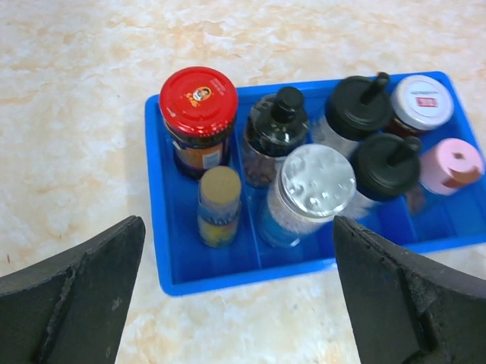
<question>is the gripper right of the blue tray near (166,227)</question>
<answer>Yes</answer>
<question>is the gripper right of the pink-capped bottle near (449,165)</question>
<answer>No</answer>
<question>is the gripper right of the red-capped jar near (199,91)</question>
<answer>Yes</answer>
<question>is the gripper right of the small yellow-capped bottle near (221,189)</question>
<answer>Yes</answer>
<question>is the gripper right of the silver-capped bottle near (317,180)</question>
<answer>No</answer>
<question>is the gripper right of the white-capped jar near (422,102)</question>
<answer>No</answer>
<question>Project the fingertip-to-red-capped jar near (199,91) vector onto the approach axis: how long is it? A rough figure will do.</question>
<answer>Approximately 16 centimeters.</answer>
